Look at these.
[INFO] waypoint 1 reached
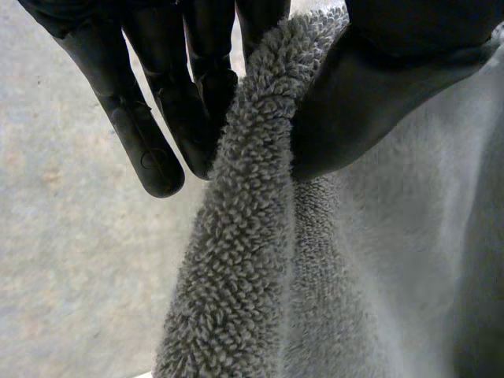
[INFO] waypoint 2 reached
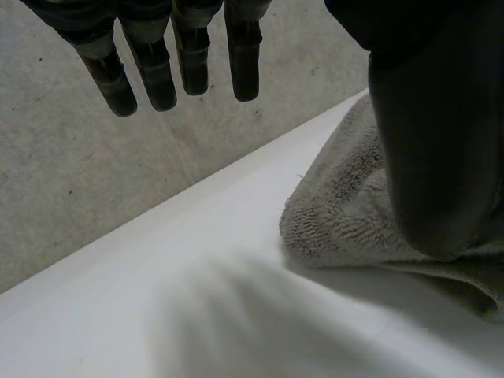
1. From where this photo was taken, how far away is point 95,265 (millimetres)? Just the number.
461
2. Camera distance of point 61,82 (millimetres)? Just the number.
535
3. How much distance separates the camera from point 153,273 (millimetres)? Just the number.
368
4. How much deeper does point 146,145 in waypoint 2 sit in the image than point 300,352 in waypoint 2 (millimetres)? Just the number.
408
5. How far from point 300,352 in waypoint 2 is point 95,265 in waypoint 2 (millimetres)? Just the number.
370
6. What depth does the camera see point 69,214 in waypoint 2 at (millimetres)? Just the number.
558
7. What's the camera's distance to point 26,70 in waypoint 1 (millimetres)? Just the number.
552
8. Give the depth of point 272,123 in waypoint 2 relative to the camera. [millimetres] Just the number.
748
